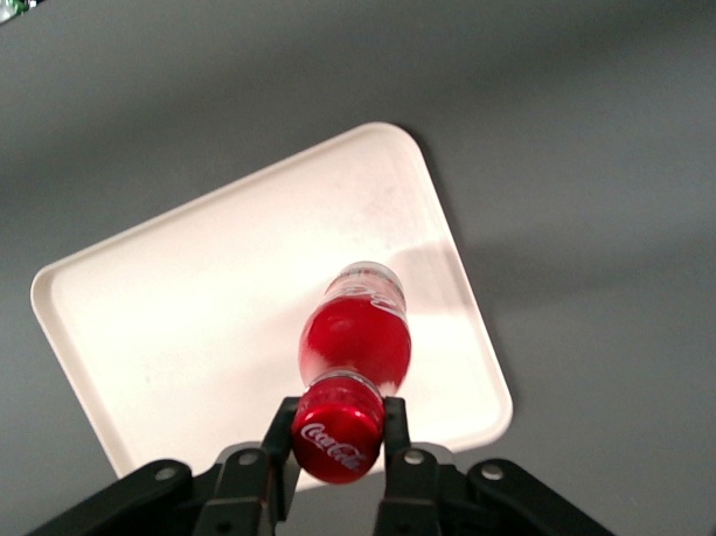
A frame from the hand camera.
<question>Say whether the cream-white rectangular tray seen at column 196, row 327 is located less than 20 in from the camera that shot this. Answer yes or no.</question>
<answer>Yes.</answer>
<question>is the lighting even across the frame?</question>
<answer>No, the middle is brightly lit while the surrounding grey surface is noticeably darker.</answer>
<question>distance from camera to the small red coke bottle seen at column 352, row 338? No need to be exact.</question>
<answer>7 in.</answer>
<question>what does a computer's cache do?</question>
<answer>It keeps frequently used data close at hand so it can be accessed faster.</answer>
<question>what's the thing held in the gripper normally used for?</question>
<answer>Holding a soft drink</answer>
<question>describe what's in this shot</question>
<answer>A black gripper holds a red Coca-Cola bottle by its cap over a cream-white rectangular tray on a grey surface.</answer>
